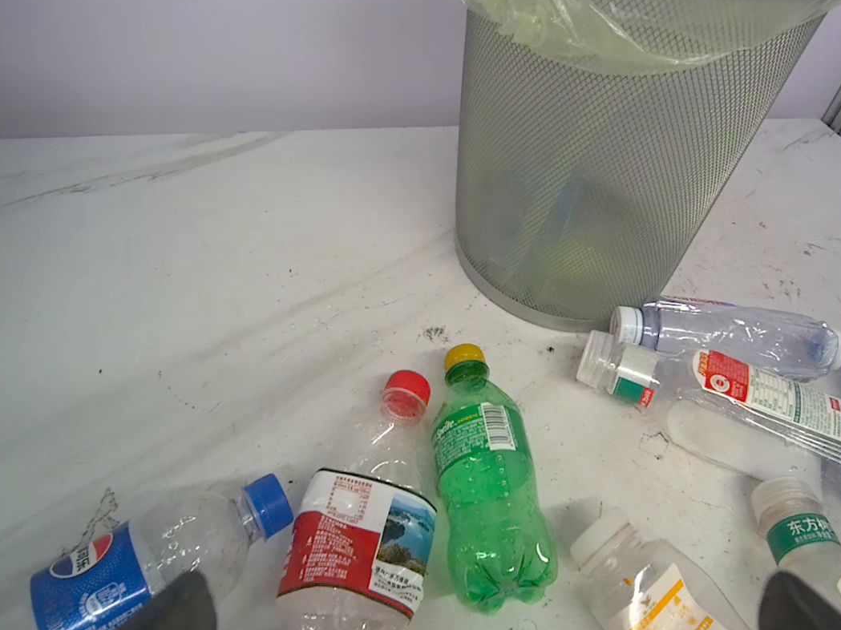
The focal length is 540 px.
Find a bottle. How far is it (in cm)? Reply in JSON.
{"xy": [503, 559], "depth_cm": 29.0}
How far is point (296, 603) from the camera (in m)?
0.271
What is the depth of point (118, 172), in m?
0.531
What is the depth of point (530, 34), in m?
0.304
